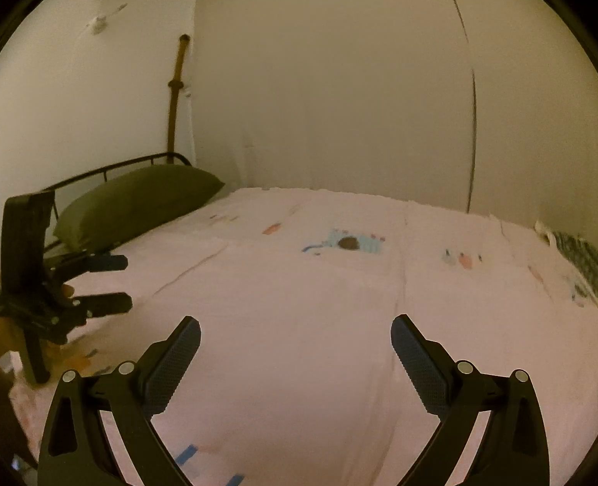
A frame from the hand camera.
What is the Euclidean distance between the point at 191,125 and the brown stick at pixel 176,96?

About 7.3 inches.

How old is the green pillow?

I can't tell the pillow's age from the photo.

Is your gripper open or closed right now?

My gripper is open.

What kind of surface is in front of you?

A bed with a pale pink sheet.

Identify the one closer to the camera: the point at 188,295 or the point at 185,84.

It's the point at 188,295.

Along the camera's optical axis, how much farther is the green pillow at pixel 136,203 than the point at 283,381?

Estimated 13.0 inches.

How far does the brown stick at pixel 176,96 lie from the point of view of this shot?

Close to 35.1 inches.

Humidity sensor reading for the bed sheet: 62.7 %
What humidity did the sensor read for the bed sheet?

62.7 %

